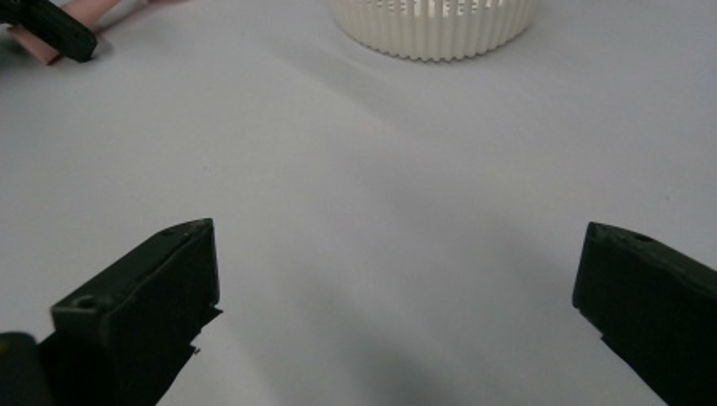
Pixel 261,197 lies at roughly 0.188 meters from the camera.
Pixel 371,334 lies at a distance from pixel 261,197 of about 0.090 meters.
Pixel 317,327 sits 0.146 meters from the camera.
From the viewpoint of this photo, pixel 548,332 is 0.132 meters away.
